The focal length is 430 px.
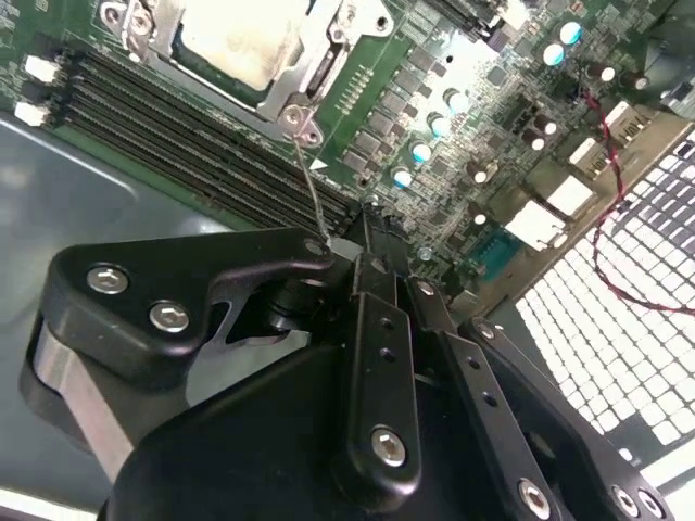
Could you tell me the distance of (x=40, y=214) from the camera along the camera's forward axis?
166 mm

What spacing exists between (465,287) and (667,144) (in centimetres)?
10.1

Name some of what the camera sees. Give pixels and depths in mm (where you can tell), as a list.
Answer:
- thin wire locking lever (310, 185)
- silver cpu cover (327, 67): 179 mm

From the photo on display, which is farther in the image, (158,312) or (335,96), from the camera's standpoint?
(335,96)

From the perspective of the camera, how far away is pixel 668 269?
0.471ft

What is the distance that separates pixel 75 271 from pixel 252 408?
0.117 ft

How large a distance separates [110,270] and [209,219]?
0.15m

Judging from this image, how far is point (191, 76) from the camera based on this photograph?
7.14 inches

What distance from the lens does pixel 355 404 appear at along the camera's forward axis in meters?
0.07

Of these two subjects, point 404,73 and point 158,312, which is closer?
point 158,312

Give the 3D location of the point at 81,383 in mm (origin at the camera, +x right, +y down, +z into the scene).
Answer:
(-41, 20, 67)

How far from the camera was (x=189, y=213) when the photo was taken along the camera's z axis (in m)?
0.21

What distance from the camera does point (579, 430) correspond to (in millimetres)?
92

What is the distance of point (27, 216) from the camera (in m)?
0.16

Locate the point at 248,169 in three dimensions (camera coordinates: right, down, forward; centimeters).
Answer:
(-4.6, -4.2, 20.5)

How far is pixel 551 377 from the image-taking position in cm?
16.5

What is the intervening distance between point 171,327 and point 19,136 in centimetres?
18.0

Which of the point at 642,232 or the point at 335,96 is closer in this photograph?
the point at 642,232
